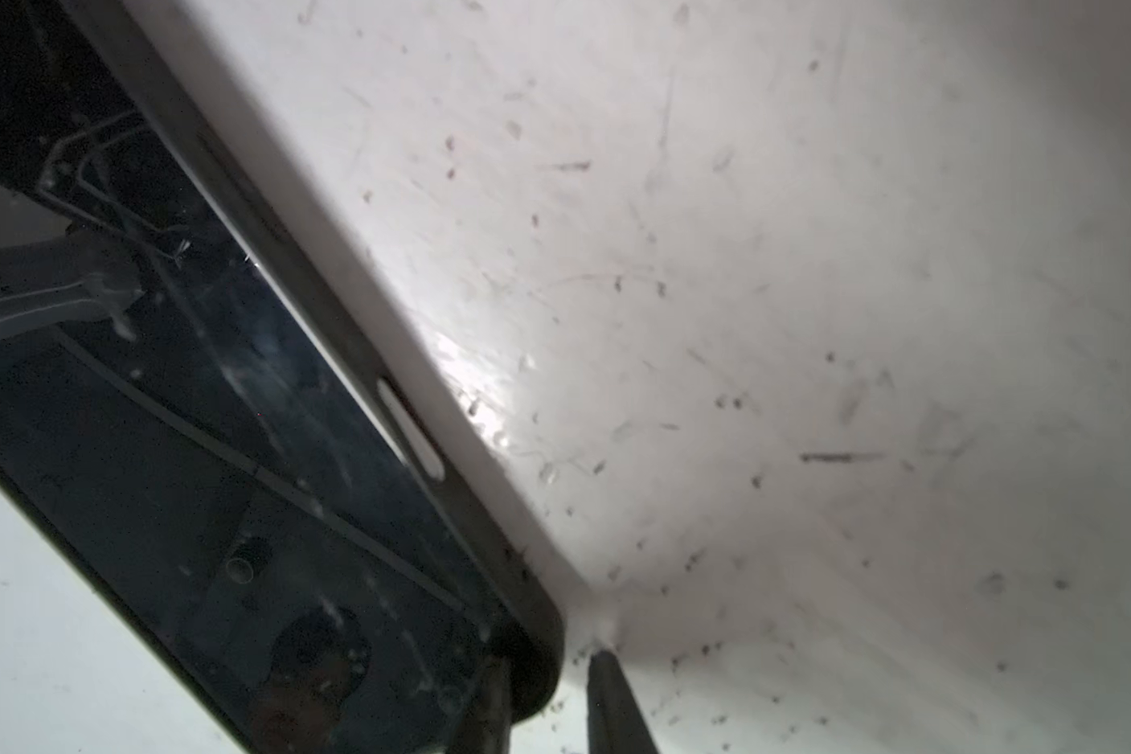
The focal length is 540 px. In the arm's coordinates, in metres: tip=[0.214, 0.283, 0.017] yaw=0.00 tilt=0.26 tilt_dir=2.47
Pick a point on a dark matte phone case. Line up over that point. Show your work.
Dark matte phone case: at (333, 315)
Going straight down, the gripper lands at: (545, 679)
Gap right in the picture ≈ -0.034 m
Gap up in the picture ≈ 0.058 m
Picture right, in the arm's axes = (cos(yaw), sin(yaw)) = (cos(0.00), sin(0.00)) = (1.000, 0.000)
Picture up, in the arm's axes = (-sin(yaw), cos(yaw)) = (0.000, 1.000)
Move = gap right × picture right + gap up × picture up = -0.034 × (1.000, 0.000) + 0.058 × (0.000, 1.000) = (-0.034, 0.058) m
Goal = tip + move = (0.214, 0.283) + (-0.034, 0.058) = (0.180, 0.341) m
Distance to move = √((-0.034)² + 0.058²) = 0.067 m
Lined up before moving (within 0.02 m)? 0.067 ≥ 0.02, so no
